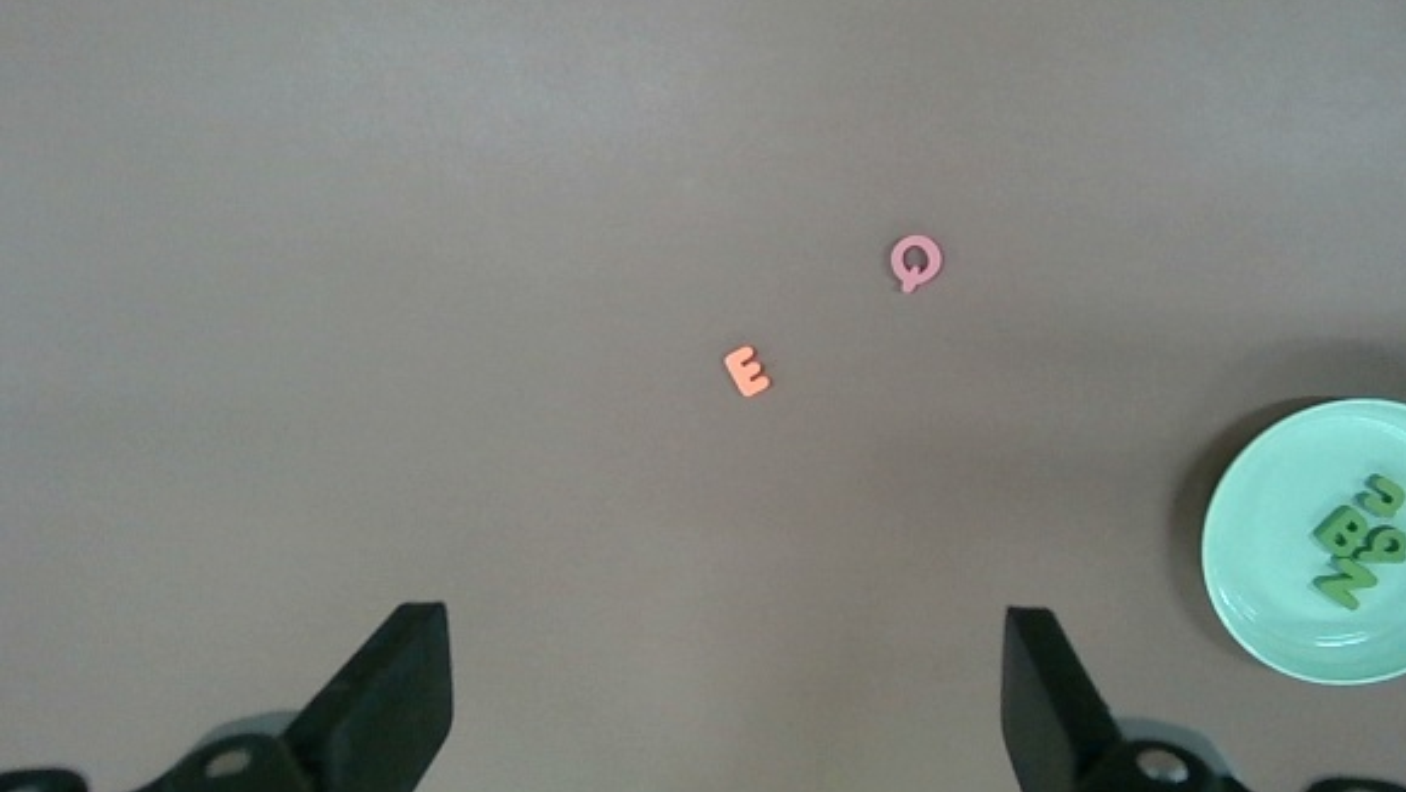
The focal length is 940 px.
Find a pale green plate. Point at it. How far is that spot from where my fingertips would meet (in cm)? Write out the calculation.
Where the fingertips would meet: pixel (725, 660), depth ≈ 16.4 cm
Pale green plate: pixel (1307, 465), depth ≈ 63.8 cm
Ahead = object depth - fingertip depth = 63.8 - 16.4 = 47.4 cm
Right of the fingertips ≈ 36.7 cm
Down from the fingertips ≈ 4.8 cm
Straight-line distance = sqrt(ahead^2 + right^2 + down^2) = sqrt(47.4^2 + 36.7^2 + 4.8^2) = 60.1 cm
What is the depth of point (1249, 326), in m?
0.63
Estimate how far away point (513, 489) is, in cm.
66.7
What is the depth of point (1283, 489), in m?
0.64
